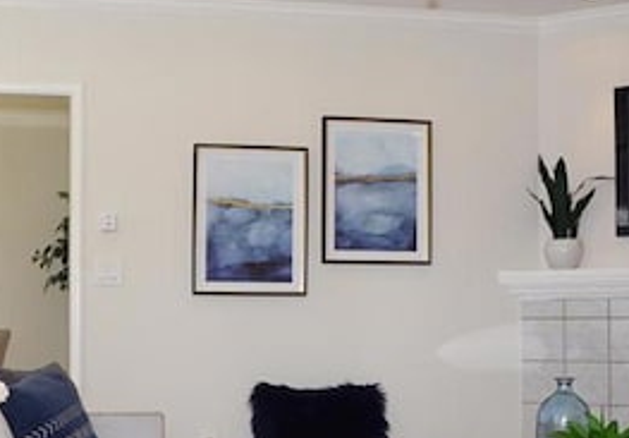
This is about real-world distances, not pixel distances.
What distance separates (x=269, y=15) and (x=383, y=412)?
192cm

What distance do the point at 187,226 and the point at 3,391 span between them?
2.23 meters

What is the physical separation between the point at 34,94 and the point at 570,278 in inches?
102

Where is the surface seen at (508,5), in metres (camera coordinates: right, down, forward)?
(0.88, -0.98, 5.16)

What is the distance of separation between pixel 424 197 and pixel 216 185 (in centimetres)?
102

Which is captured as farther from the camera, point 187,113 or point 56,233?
point 56,233

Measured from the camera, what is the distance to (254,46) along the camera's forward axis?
497 cm

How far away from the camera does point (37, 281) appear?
757 cm

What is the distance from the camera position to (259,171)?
4.91m

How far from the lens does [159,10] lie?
4.83 metres

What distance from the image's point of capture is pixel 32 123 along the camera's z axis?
766 cm

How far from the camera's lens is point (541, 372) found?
16.9ft

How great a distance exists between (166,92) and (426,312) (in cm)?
162

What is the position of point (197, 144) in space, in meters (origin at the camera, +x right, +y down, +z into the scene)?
(-0.54, -0.34, 4.83)

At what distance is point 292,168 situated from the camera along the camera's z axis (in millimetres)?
4959

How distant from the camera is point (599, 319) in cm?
505

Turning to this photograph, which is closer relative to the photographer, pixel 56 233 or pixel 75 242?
pixel 75 242

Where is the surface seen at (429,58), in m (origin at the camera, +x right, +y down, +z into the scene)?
(0.53, -0.76, 5.24)

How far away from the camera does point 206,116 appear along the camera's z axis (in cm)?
487

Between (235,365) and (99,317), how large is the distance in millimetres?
673
